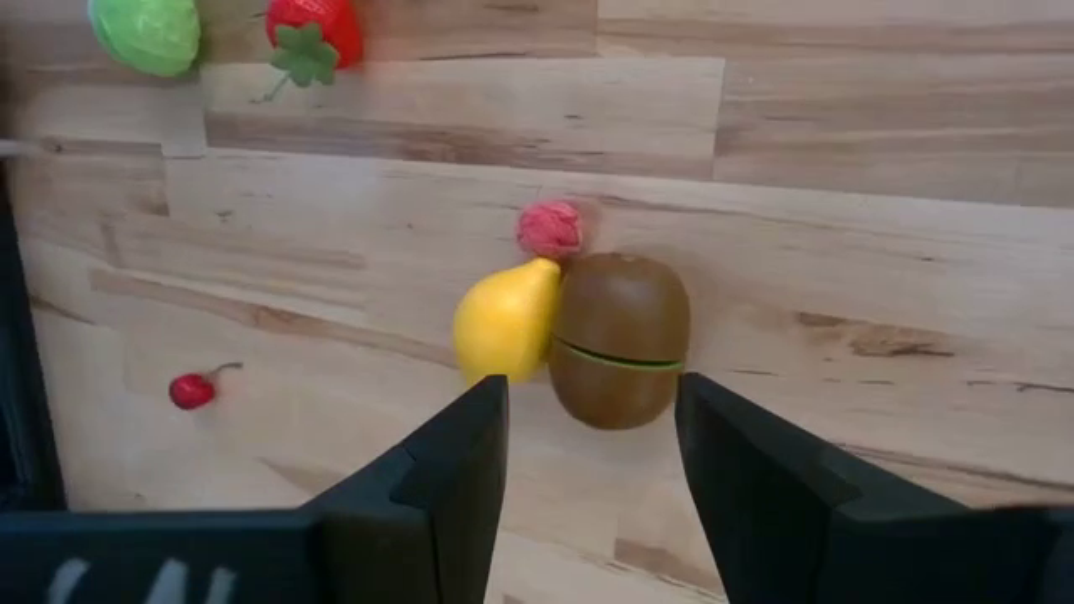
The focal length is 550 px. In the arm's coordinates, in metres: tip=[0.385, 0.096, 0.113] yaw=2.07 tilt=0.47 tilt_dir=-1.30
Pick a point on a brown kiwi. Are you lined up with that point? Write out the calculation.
Brown kiwi: pixel (620, 341)
Where the gripper would land: (710, 284)
Error right in the image ≈ -0.021 m
Error up in the image ≈ -0.013 m
Image right, in the arm's axes = (cos(yaw), sin(yaw)) = (cos(2.07), sin(2.07)) = (-0.479, 0.878)
Image up, in the arm's axes = (-sin(yaw), cos(yaw)) = (-0.878, -0.479)
Move = error right × image right + error up × image up = -0.021 × (-0.479, 0.878) + (-0.013) × (-0.878, -0.479) = (0.021, -0.012) m
New position = tip + move = (0.385, 0.096) + (0.021, -0.012) = (0.406, 0.084) m
Length of the move = √(0.021² + (-0.012)²) = 0.024 m
Lined up (within 0.02 m)? 0.024 ≥ 0.02, so no
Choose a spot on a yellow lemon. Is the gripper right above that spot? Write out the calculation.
Yellow lemon: pixel (507, 324)
Where the gripper would land: (710, 284)
Error right in the image ≈ -0.069 m
Error up in the image ≈ -0.015 m
Image right, in the arm's axes = (cos(yaw), sin(yaw)) = (cos(2.07), sin(2.07)) = (-0.479, 0.878)
Image up, in the arm's axes = (-sin(yaw), cos(yaw)) = (-0.878, -0.479)
Move = error right × image right + error up × image up = -0.069 × (-0.479, 0.878) + (-0.015) × (-0.878, -0.479) = (0.046, -0.053) m
New position = tip + move = (0.385, 0.096) + (0.046, -0.053) = (0.431, 0.043) m
Length of the move = √(0.046² + (-0.053)²) = 0.070 m
Lined up (within 0.02 m)? 0.070 ≥ 0.02, so no
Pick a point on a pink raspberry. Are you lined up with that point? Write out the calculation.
Pink raspberry: pixel (552, 227)
Where the gripper would land: (710, 284)
Error right in the image ≈ -0.057 m
Error up in the image ≈ 0.022 m
Image right, in the arm's axes = (cos(yaw), sin(yaw)) = (cos(2.07), sin(2.07)) = (-0.479, 0.878)
Image up, in the arm's axes = (-sin(yaw), cos(yaw)) = (-0.878, -0.479)
Move = error right × image right + error up × image up = -0.057 × (-0.479, 0.878) + 0.022 × (-0.878, -0.479) = (0.008, -0.061) m
New position = tip + move = (0.385, 0.096) + (0.008, -0.061) = (0.393, 0.035) m
Length of the move = √(0.008² + (-0.061)²) = 0.062 m
Lined up (within 0.02 m)? 0.062 ≥ 0.02, so no
